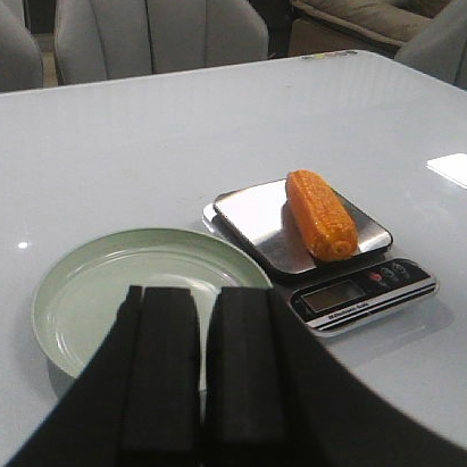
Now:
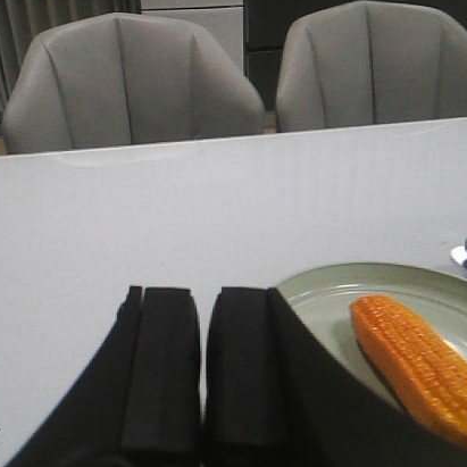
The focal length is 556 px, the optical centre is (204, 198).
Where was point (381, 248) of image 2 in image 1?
[151, 207]
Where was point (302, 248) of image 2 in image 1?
[82, 214]
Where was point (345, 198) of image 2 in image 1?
[122, 158]
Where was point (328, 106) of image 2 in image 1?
[108, 48]
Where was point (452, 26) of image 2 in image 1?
out of view
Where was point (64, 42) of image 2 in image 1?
out of view
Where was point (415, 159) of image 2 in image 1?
[183, 112]
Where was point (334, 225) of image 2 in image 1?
[111, 188]
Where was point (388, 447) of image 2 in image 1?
on the gripper
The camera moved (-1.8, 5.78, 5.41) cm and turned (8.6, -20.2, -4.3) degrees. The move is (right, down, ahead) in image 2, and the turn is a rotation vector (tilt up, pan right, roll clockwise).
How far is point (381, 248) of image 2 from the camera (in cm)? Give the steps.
Same point in image 1: (151, 207)
Lens distortion: small
Corrected for the turn = (151, 207) rotated by (-8.6, 20.2, 4.3) degrees = (347, 297)
Disparity in y = 297 − 248 = 49 px
Pixels from centre = 297 − 198 = 99 px
Depth = (focal length × move down − pixels from centre × move ahead) ÷ disparity = (556 × 5.78 − 99 × 5.41) ÷ 49 = (3213.68 − 535.59) ÷ 49 = 2678.09 ÷ 49 = 54.7 cm
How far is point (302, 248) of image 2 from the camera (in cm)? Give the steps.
Same point in image 1: (82, 214)
Lens distortion: small
Corrected for the turn = (82, 214) rotated by (-8.6, 20.2, 4.3) degrees = (276, 297)
Disparity in y = 297 − 248 = 49 px
Pixels from centre = 297 − 198 = 99 px
Depth = (focal length × move down − pixels from centre × move ahead) ÷ disparity = (556 × 5.78 − 99 × 5.41) ÷ 49 = (3213.68 − 535.59) ÷ 49 = 2678.09 ÷ 49 = 54.7 cm
